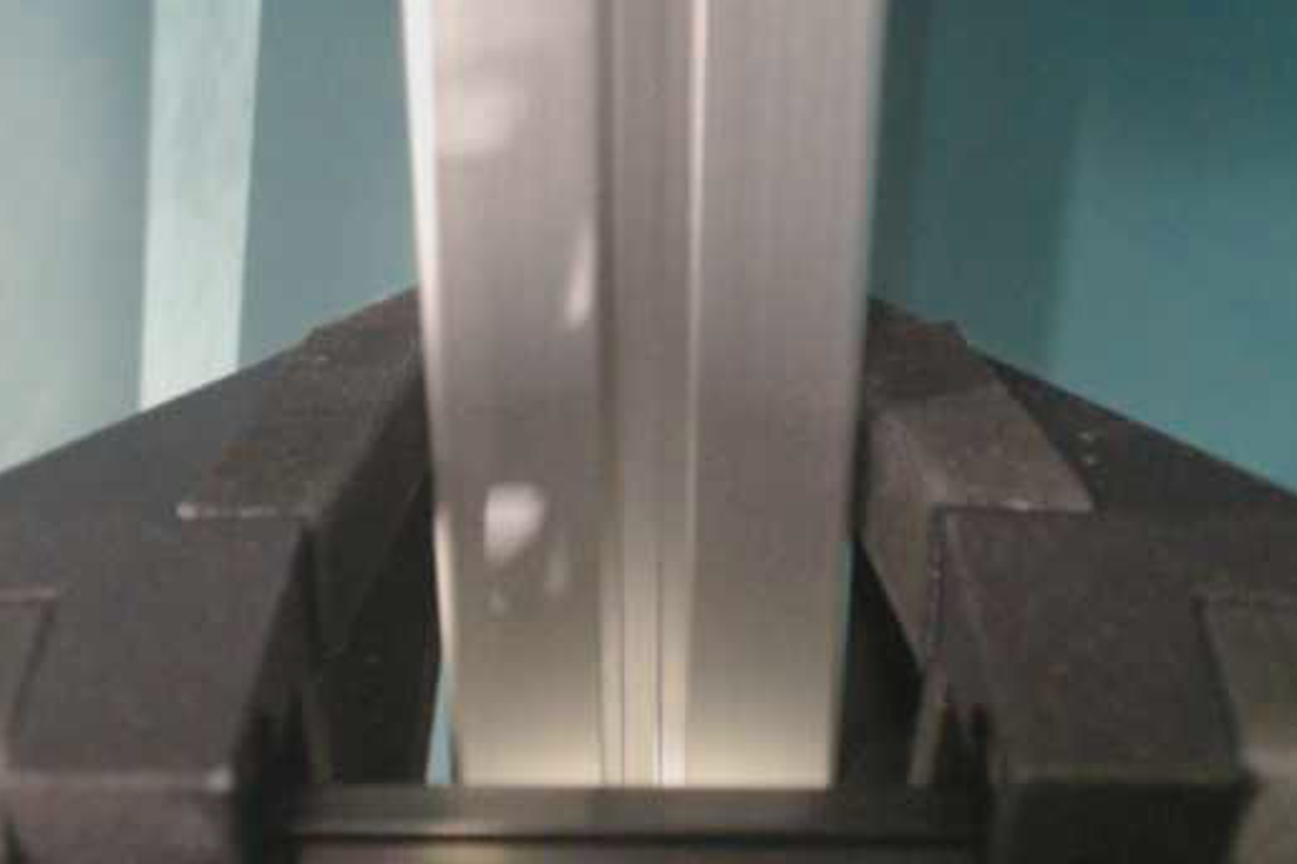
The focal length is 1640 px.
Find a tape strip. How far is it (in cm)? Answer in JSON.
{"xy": [210, 31], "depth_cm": 18.7}
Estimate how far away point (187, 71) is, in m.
0.190
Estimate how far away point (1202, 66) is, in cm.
19.2
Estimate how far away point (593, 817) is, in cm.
7.9
